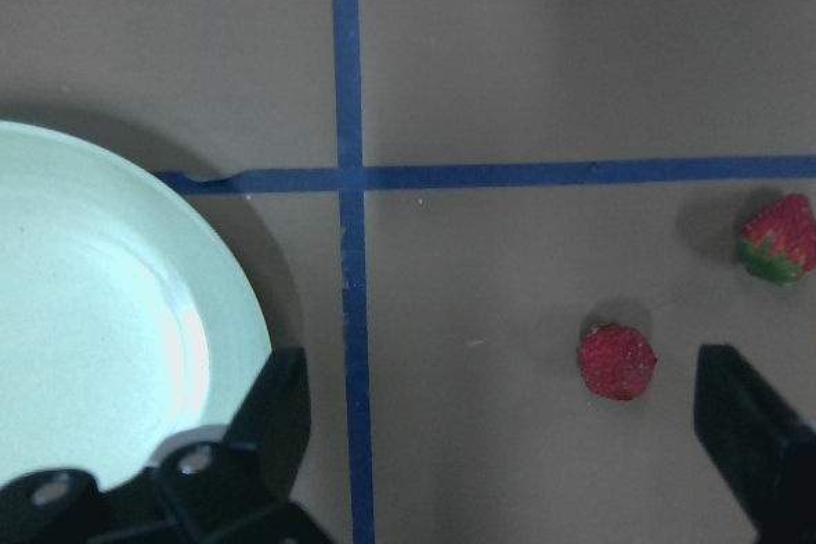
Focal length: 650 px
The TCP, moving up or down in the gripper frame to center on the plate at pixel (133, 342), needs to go 3.2 cm down.
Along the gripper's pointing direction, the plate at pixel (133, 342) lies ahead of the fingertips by 8.6 cm.
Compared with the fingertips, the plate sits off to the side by 13.9 cm left.
